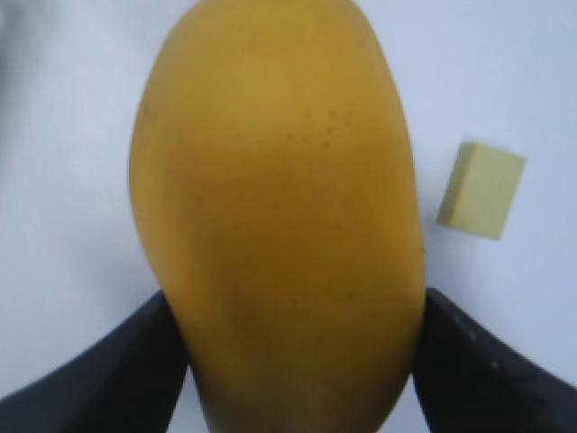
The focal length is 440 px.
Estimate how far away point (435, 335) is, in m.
0.100
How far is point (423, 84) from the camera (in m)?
0.166
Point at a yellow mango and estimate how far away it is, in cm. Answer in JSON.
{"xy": [275, 207], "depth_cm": 7.5}
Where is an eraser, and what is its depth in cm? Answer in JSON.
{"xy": [482, 189], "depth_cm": 16.4}
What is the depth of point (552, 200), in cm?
18.0
